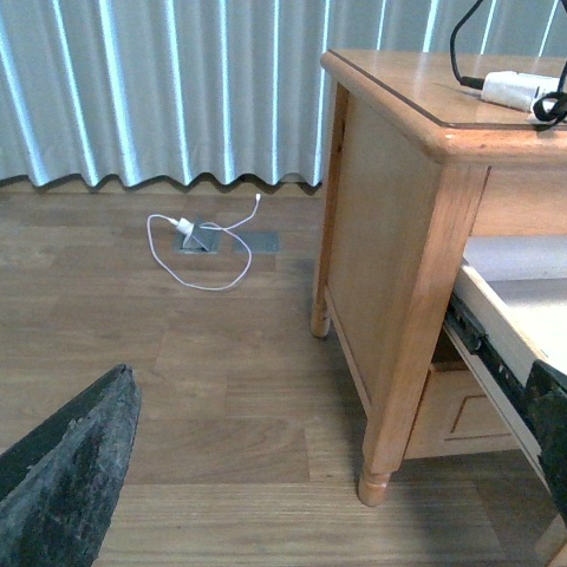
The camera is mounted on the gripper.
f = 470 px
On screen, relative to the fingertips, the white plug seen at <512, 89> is higher.
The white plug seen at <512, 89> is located 15 inches from the end effector's fingertips.
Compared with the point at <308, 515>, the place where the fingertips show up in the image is higher.
